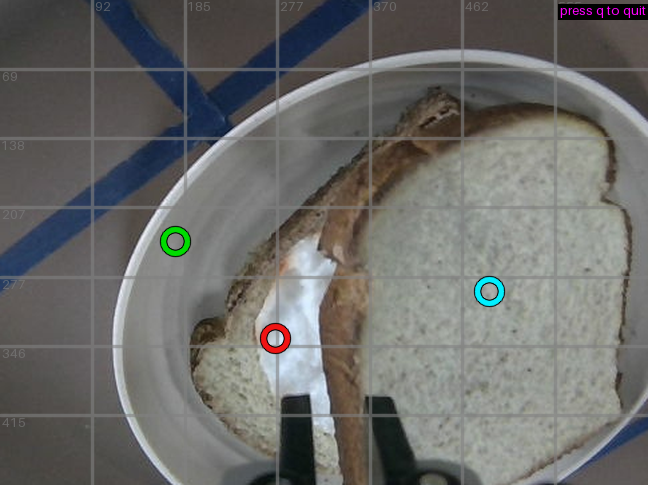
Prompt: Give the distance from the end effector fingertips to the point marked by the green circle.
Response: ~2.9 in

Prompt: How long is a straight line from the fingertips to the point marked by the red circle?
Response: ~1.9 in

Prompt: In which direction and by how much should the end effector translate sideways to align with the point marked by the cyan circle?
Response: Right 1.8 in

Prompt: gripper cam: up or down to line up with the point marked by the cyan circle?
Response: Up

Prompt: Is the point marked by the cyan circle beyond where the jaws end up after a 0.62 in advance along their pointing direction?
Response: Yes

